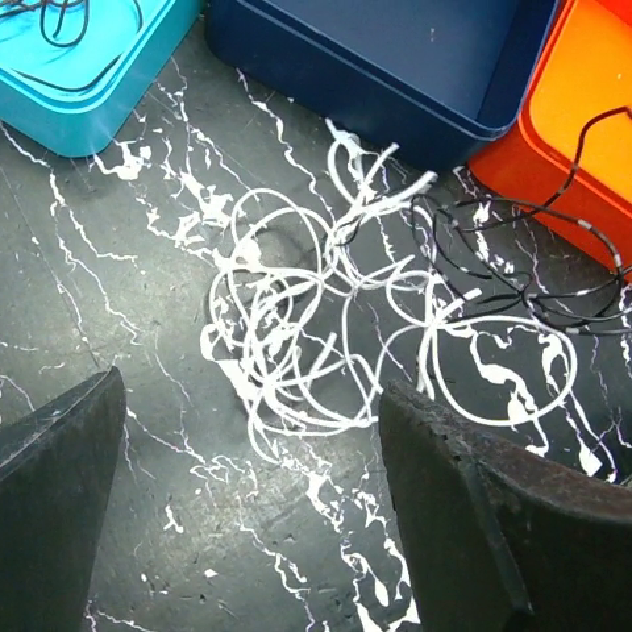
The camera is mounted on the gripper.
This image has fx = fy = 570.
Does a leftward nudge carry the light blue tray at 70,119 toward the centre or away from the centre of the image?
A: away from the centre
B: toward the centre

A

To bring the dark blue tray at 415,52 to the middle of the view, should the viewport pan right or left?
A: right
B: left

A

